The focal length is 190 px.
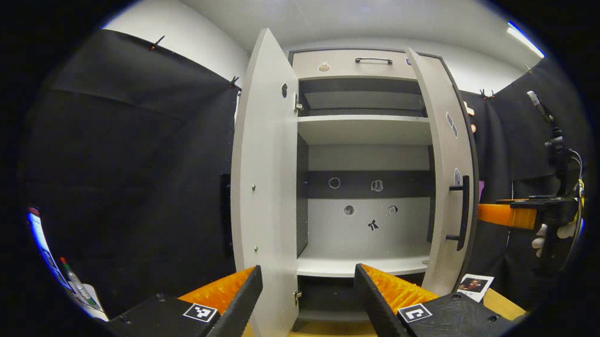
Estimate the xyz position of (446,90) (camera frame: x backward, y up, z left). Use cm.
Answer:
(-37.5, 26.5, -40.0)

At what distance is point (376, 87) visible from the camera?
505mm

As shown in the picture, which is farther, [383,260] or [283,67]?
[383,260]

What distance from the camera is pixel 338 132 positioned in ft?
1.826

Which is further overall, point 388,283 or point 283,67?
point 283,67

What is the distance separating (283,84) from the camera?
0.367 m

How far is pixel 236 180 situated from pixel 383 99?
0.594m

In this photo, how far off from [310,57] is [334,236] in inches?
27.80

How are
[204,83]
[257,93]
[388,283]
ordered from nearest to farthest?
1. [388,283]
2. [257,93]
3. [204,83]

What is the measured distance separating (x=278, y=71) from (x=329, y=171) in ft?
1.464

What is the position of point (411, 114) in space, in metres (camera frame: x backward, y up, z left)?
(-0.651, 0.262, -0.441)

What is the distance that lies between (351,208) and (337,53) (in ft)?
1.984

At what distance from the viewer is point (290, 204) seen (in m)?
0.403

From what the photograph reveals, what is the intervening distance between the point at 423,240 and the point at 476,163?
430 millimetres

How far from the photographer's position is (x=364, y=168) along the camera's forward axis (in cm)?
66.4

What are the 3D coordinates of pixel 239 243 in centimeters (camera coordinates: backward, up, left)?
(-20.7, -10.0, 7.5)

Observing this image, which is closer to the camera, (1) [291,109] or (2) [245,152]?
(2) [245,152]

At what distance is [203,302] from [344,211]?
634 mm

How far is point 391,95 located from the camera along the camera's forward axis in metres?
0.540

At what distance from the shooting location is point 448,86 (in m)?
0.378

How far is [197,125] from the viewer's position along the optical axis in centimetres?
84.9

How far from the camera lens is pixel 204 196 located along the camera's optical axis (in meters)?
0.884

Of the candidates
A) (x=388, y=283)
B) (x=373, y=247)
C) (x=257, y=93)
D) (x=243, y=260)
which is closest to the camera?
(x=388, y=283)
